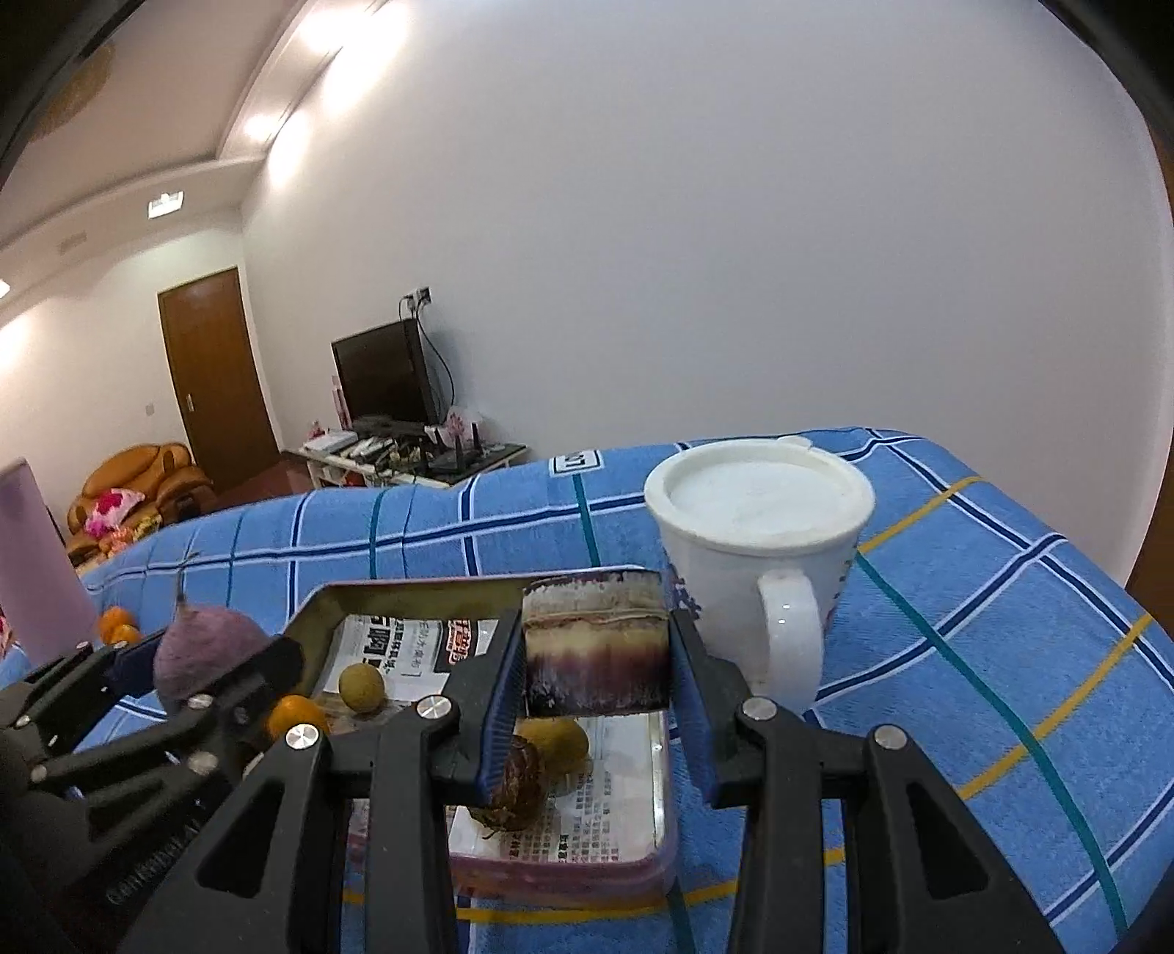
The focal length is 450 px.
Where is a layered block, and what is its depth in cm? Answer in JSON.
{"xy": [596, 646], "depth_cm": 9.6}
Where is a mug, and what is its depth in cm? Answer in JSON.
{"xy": [760, 544], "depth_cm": 14.6}
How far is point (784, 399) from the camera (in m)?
1.016
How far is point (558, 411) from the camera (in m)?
1.464
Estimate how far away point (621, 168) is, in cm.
95.9
